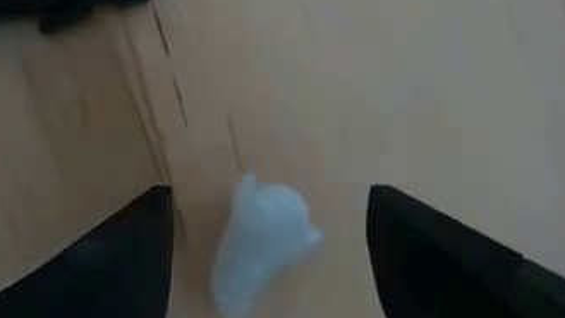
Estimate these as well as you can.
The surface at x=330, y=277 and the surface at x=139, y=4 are 0.073 meters apart.
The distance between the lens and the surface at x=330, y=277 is 0.131 meters.
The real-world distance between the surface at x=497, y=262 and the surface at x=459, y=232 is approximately 0.011 meters.
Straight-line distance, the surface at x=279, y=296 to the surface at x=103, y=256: 0.061 meters.
